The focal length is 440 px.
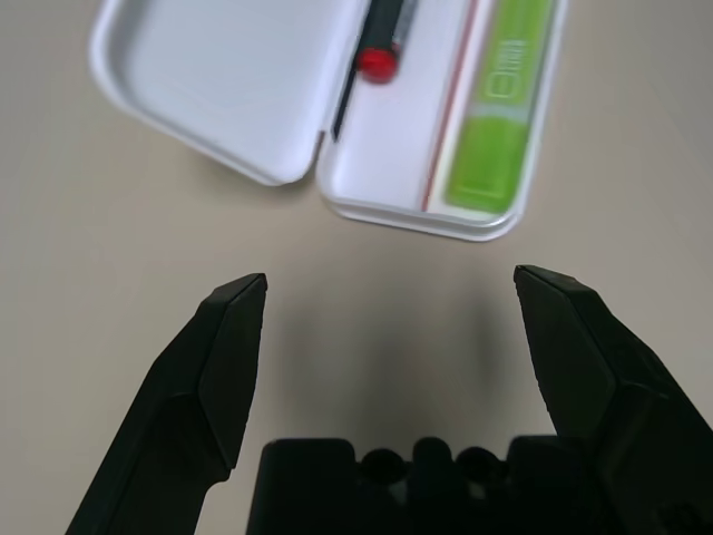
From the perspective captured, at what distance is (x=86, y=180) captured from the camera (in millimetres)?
226

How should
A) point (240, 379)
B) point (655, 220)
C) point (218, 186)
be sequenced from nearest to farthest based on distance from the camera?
point (240, 379) < point (655, 220) < point (218, 186)

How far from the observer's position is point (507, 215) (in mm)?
174

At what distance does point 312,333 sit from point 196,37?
0.120 m

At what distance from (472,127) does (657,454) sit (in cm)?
14.7

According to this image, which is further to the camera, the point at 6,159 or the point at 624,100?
the point at 6,159

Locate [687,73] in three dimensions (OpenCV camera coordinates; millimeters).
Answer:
(133, -79, 175)

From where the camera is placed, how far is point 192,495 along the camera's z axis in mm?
82

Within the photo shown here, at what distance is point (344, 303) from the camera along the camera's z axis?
0.182 metres

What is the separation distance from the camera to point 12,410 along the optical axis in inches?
8.03

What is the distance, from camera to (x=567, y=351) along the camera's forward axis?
3.67 inches

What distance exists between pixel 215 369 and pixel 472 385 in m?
0.107

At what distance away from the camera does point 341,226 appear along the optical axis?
0.191 m

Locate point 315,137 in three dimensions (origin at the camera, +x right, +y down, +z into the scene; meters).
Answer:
(-0.018, -0.059, 0.193)

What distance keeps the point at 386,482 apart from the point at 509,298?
0.120m

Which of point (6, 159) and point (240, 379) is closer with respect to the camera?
point (240, 379)

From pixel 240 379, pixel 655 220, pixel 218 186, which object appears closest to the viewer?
pixel 240 379

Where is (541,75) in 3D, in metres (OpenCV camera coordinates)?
(0.079, -0.083, 0.186)

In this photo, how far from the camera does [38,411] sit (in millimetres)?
201

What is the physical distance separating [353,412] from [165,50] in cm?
14.8

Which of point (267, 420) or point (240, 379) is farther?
point (267, 420)

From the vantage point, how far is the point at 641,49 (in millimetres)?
182

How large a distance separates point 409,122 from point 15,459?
0.234 meters
